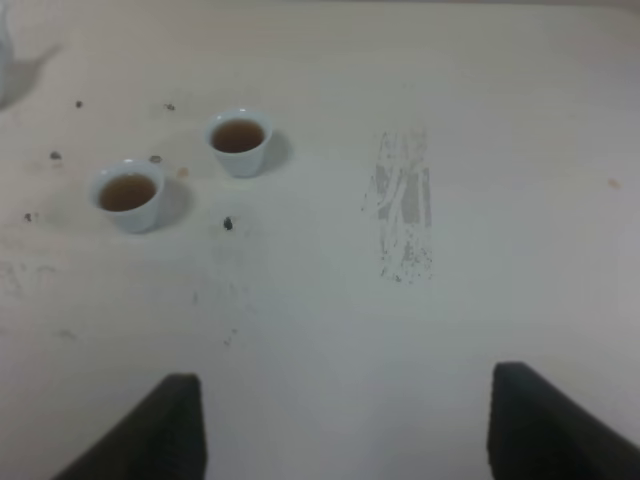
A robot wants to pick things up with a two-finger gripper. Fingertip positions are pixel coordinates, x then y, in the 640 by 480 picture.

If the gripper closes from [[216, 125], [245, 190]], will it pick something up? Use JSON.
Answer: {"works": true}

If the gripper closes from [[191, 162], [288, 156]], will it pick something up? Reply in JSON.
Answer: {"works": true}

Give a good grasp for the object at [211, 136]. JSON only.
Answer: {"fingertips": [[190, 154], [289, 149]]}

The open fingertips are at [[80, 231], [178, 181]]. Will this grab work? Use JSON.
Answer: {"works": true}

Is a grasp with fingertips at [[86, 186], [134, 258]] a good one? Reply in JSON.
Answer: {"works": true}

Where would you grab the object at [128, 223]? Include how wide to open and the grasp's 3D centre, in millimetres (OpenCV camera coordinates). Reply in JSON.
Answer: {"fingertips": [[81, 225], [183, 194]], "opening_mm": 79, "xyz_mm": [-146, -25, 476]}

